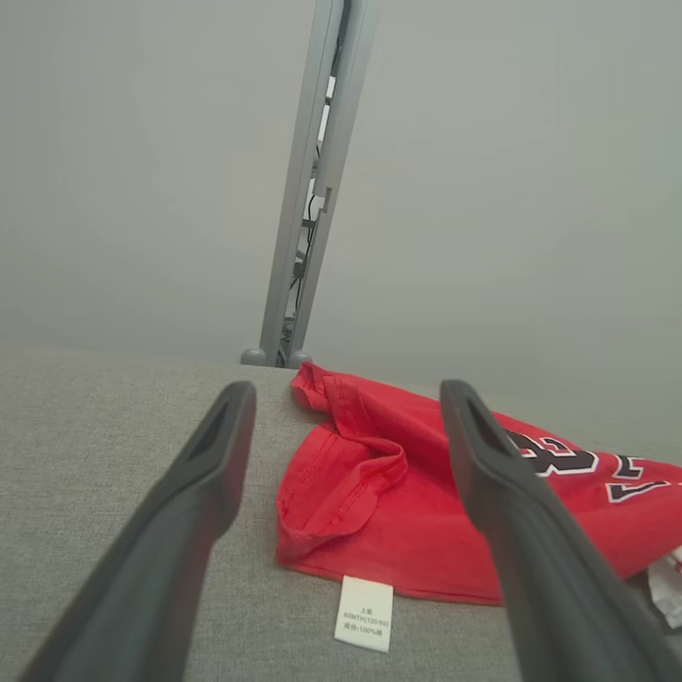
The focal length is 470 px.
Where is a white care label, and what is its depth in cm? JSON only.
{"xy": [366, 602], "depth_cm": 22.3}
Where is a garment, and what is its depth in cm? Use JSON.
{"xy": [374, 522], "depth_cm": 26.3}
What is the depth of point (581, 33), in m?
0.632
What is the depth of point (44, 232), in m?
0.597
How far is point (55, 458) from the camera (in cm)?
26.5
